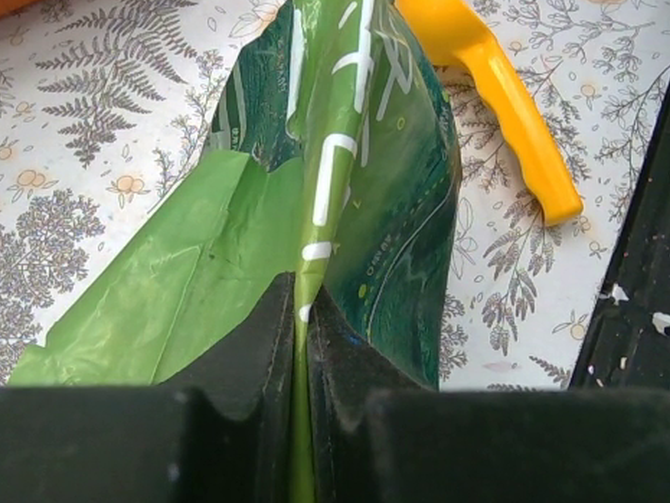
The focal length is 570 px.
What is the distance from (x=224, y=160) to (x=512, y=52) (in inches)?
10.47

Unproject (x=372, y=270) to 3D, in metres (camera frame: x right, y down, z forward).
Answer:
(0.011, 0.006, 0.176)

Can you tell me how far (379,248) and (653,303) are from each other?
218 mm

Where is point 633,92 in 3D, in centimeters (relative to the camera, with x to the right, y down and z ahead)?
(19.2, -10.2, 36.6)

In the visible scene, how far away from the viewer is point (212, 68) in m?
0.359

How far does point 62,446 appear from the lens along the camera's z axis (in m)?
0.031

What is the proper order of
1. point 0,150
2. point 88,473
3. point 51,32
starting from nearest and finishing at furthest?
point 88,473 < point 0,150 < point 51,32

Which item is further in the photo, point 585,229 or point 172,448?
point 585,229

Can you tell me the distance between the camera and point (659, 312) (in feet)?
1.043

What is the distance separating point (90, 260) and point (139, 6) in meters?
0.186

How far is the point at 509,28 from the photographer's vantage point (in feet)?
1.249

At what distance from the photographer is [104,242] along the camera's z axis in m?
0.315

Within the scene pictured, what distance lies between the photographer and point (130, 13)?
0.373 m

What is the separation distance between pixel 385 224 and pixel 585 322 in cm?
18.8

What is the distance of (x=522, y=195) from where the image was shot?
0.337 m

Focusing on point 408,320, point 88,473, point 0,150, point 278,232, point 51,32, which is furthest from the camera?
point 51,32

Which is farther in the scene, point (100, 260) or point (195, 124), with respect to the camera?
point (195, 124)

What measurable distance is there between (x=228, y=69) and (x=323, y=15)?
0.224m

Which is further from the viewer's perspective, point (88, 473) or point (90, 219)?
point (90, 219)

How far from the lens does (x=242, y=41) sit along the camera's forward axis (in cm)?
36.8

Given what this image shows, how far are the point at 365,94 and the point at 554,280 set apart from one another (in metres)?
0.230

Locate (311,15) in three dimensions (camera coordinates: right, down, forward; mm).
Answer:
(-7, -67, 158)

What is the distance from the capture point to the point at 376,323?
0.184 metres
